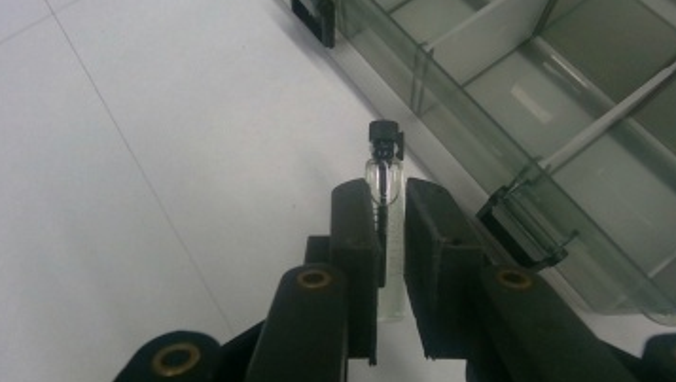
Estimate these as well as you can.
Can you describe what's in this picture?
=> A small clear vial with a black cap sits between your dark gripper fingers, beside a clear divided box with black latches on a white surface.
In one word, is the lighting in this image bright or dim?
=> Dim
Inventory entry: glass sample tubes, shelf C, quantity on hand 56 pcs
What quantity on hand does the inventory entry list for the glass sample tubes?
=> 56 pcs
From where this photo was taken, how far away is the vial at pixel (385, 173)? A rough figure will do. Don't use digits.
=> Nine centimetres
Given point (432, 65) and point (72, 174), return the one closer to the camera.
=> Point (432, 65)
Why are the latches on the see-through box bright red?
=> They aren't red; the latches are black.
